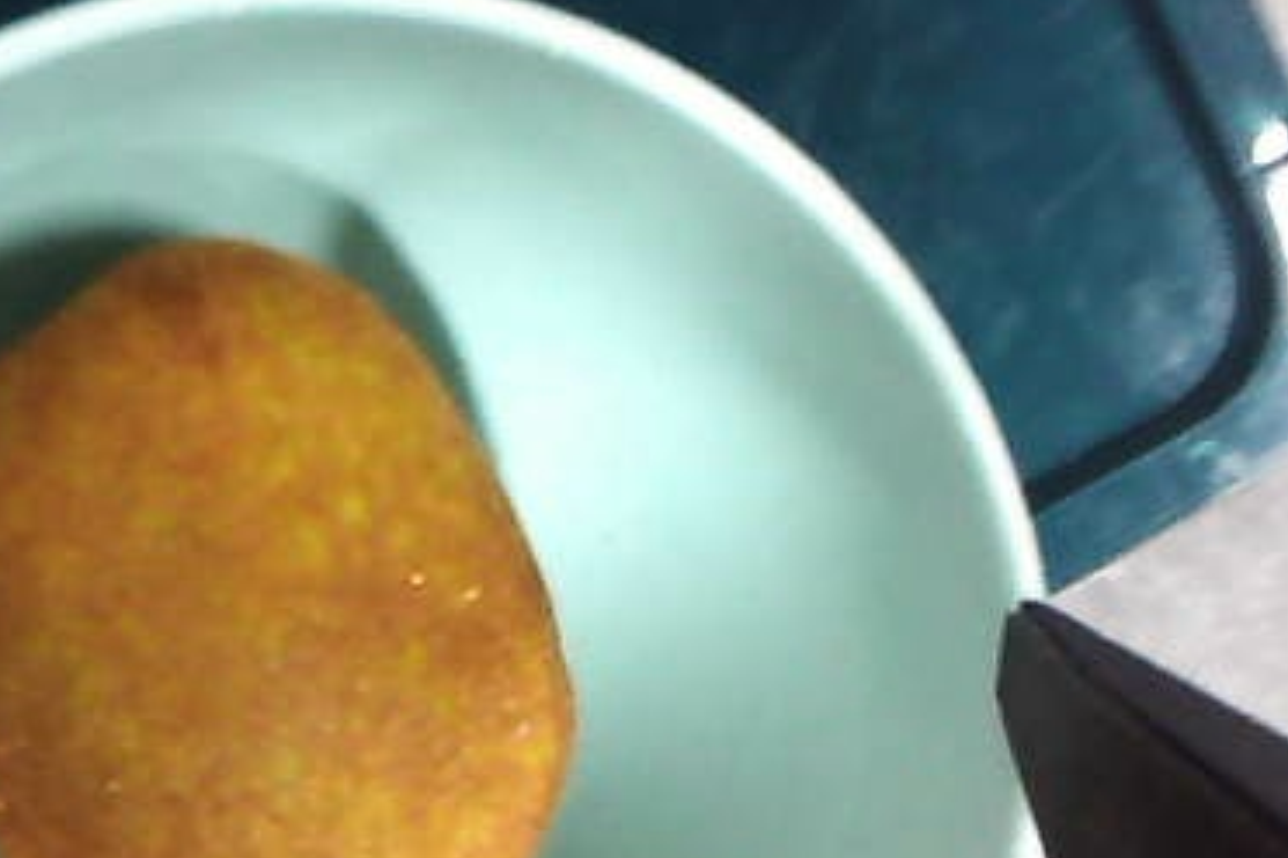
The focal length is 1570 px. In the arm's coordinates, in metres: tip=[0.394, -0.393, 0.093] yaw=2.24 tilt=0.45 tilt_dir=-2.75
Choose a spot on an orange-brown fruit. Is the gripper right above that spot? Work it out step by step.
Orange-brown fruit: pixel (230, 627)
Spot straight below the gripper: (411, 621)
Error right in the image ≈ -0.016 m
Error up in the image ≈ 0.001 m
Image right, in the arm's axes = (cos(yaw), sin(yaw)) = (cos(2.24), sin(2.24)) = (-0.620, 0.784)
Image up, in the arm's axes = (-sin(yaw), cos(yaw)) = (-0.784, -0.620)
Move = error right × image right + error up × image up = -0.016 × (-0.620, 0.784) + 0.001 × (-0.784, -0.620) = (0.009, -0.013) m
Goal = tip + move = (0.394, -0.393) + (0.009, -0.013) = (0.403, -0.406) m
Length of the move = √(0.009² + (-0.013)²) = 0.016 m
Lined up (within 0.02 m)? 0.016 < 0.02, so yes
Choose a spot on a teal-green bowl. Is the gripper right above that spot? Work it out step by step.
Teal-green bowl: pixel (748, 383)
Spot straight below the gripper: (411, 621)
Error right in the image ≈ 0.037 m
Error up in the image ≈ 0.021 m
Image right, in the arm's axes = (cos(yaw), sin(yaw)) = (cos(2.24), sin(2.24)) = (-0.620, 0.784)
Image up, in the arm's axes = (-sin(yaw), cos(yaw)) = (-0.784, -0.620)
Move = error right × image right + error up × image up = 0.037 × (-0.620, 0.784) + 0.021 × (-0.784, -0.620) = (-0.039, 0.016) m
Goal = tip + move = (0.394, -0.393) + (-0.039, 0.016) = (0.355, -0.377) m
Length of the move = √((-0.039)² + 0.016²) = 0.042 m
Lined up (within 0.02 m)? 0.042 ≥ 0.02, so no
